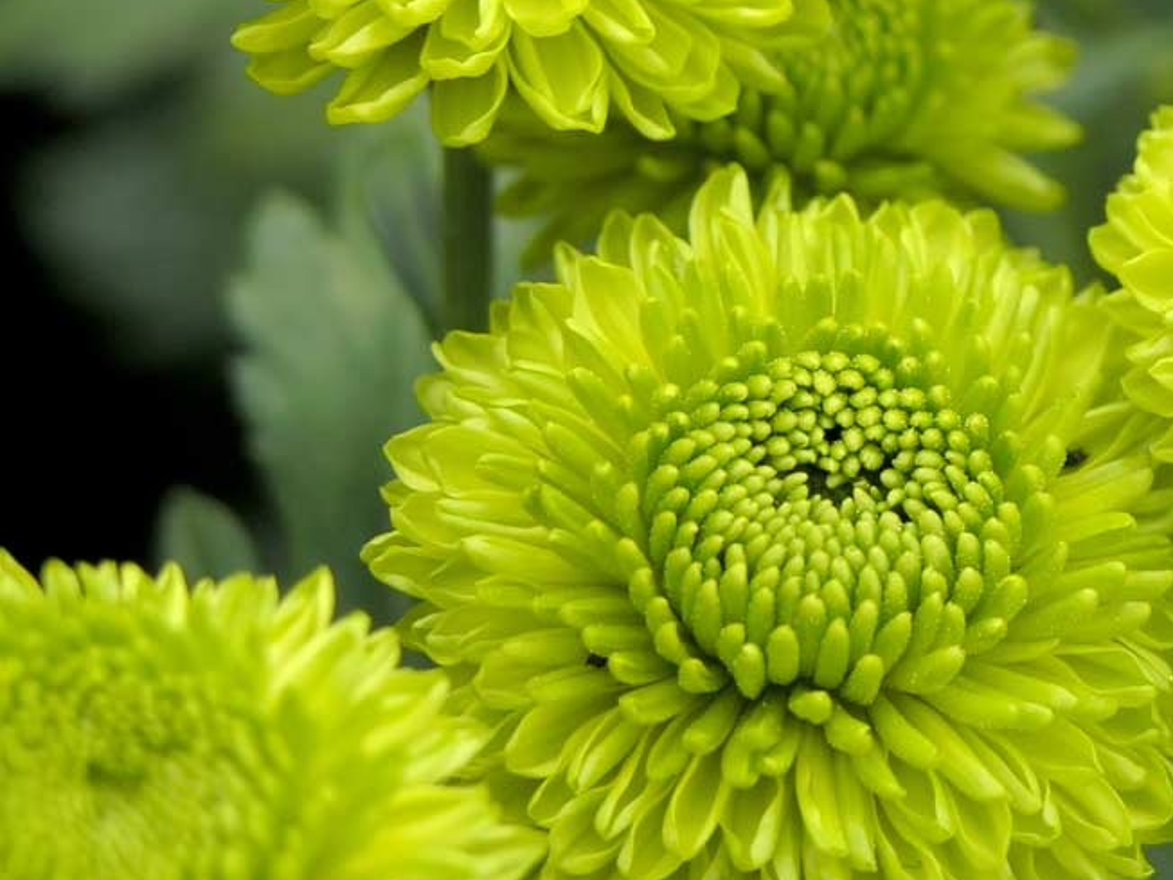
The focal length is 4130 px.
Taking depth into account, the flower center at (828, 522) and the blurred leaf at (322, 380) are 6.5 centimetres apart.
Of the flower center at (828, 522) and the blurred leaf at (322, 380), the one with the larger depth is the blurred leaf.
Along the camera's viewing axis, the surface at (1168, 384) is 24.6 centimetres out.
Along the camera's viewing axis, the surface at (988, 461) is 24.6 centimetres out.
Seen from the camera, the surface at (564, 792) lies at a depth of 24.0 centimetres.
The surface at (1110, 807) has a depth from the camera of 24.2 centimetres.
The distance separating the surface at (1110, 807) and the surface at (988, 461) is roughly 2.2 centimetres.
